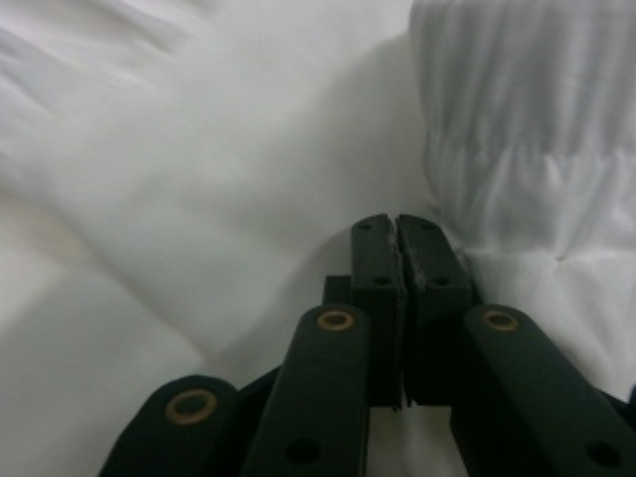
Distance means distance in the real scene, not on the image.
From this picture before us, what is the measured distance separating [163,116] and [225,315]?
0.072 metres

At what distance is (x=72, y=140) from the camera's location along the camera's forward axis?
14.1 cm

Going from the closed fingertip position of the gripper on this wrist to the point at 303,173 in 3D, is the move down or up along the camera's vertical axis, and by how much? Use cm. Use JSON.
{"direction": "up", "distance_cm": 2.9}

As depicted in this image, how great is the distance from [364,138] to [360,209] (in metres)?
0.030

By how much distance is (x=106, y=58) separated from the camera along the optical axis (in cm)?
15.8

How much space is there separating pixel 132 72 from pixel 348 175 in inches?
3.34

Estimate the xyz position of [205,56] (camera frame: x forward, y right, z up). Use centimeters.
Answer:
(16.3, -4.1, 6.7)

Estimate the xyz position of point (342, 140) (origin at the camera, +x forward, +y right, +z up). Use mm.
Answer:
(152, 9, 35)

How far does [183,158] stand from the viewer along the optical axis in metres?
0.142

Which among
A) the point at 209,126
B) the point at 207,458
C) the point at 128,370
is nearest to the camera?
the point at 207,458

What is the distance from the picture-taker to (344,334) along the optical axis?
2.70 inches

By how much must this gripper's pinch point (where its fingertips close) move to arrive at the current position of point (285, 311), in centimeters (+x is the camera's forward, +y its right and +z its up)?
(1.5, -2.8, -1.4)

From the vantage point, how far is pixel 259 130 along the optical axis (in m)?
0.150

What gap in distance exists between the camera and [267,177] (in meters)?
0.142

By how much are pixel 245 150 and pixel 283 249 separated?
0.122ft

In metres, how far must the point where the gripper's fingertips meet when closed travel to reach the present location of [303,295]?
0.028

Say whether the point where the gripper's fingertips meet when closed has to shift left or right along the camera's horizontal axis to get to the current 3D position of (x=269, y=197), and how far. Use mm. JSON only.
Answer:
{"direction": "left", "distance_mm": 34}

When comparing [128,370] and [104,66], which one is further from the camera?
[104,66]

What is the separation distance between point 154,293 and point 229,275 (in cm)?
2.1

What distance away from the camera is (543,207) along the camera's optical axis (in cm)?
10.2

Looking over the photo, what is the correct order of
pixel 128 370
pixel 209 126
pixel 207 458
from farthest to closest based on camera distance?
pixel 209 126 → pixel 128 370 → pixel 207 458

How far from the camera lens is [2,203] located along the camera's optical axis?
132 mm

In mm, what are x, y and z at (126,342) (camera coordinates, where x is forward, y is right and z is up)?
(119, -51, -28)

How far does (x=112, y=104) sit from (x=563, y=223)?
14.3 centimetres

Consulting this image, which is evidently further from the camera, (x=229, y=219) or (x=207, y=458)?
(x=229, y=219)

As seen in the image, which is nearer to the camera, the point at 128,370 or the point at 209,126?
the point at 128,370

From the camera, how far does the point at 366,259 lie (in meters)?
0.088
